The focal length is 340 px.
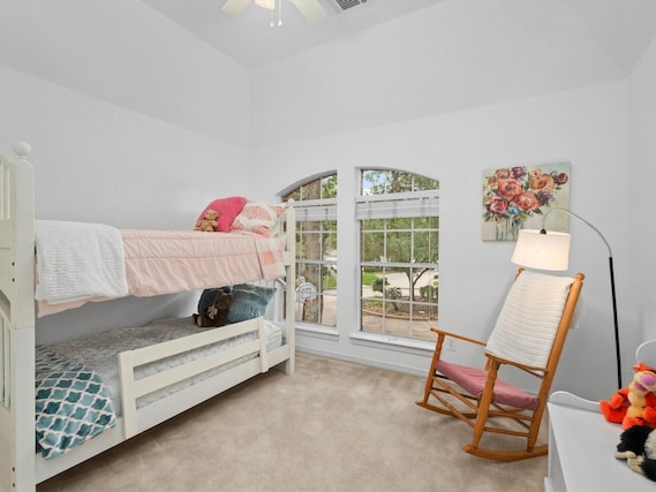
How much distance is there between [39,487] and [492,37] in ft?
12.2

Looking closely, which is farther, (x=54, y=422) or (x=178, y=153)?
(x=178, y=153)

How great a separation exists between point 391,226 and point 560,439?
2.23 m

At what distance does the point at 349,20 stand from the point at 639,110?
203 centimetres

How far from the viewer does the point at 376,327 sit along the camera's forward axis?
138 inches

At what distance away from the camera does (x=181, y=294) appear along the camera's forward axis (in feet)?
10.8

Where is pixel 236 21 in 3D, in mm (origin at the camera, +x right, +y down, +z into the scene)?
(-708, -1751, 2634)

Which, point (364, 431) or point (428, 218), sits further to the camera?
point (428, 218)

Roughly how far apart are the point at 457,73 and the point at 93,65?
2687mm

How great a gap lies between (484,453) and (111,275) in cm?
217

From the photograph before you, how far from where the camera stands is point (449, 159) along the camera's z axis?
9.43 ft

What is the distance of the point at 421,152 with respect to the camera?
2998 millimetres

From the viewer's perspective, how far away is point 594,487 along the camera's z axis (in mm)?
1114

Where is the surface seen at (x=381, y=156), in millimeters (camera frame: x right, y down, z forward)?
(503, -850, 3183)

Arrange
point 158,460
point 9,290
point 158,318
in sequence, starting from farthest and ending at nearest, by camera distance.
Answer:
point 158,318
point 158,460
point 9,290

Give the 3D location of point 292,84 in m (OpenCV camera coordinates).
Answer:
(-0.34, -1.54, 3.23)

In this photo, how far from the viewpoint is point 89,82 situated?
2.51 m

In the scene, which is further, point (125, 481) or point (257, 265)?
point (257, 265)

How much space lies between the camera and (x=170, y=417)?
214 centimetres

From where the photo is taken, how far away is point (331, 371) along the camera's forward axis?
123 inches

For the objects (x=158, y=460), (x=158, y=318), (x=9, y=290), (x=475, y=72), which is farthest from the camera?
(x=158, y=318)

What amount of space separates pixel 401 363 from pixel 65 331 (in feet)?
9.01

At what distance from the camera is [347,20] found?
255cm
